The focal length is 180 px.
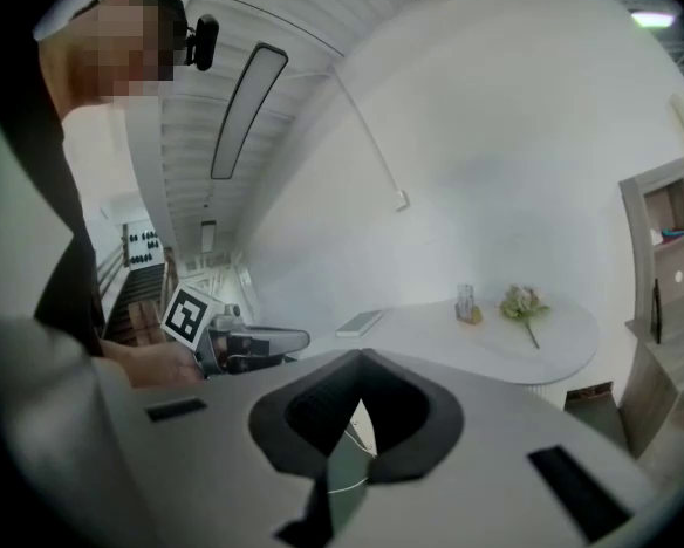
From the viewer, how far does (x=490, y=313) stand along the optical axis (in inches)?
21.07

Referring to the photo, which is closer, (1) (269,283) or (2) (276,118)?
(2) (276,118)

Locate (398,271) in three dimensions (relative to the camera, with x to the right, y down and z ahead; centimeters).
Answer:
(34.4, -1.6, 103.6)

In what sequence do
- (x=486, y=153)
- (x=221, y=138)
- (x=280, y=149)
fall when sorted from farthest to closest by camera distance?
(x=280, y=149)
(x=221, y=138)
(x=486, y=153)

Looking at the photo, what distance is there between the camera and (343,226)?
125.1 cm

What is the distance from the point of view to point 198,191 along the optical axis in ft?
5.996

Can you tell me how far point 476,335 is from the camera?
0.469m

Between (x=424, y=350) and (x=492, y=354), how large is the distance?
219 mm

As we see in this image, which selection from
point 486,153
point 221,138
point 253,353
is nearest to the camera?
point 253,353

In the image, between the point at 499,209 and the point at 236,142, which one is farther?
the point at 236,142

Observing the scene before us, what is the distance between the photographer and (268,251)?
2292 millimetres

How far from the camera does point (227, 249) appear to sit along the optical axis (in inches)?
143.54

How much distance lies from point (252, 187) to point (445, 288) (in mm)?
2665

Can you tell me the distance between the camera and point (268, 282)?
8.417 feet

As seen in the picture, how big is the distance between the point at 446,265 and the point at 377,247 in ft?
1.439

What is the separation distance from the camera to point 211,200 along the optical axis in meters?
2.144

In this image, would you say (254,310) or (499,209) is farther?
(254,310)

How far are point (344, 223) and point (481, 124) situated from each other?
100.7 centimetres

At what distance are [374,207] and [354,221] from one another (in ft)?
0.616

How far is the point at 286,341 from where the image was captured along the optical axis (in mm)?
211

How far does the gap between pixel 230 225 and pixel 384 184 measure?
3.250 meters

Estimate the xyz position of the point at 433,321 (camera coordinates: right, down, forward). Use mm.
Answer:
(400, 215, 709)

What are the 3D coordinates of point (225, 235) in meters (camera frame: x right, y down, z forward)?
(-2.544, -0.787, 3.459)
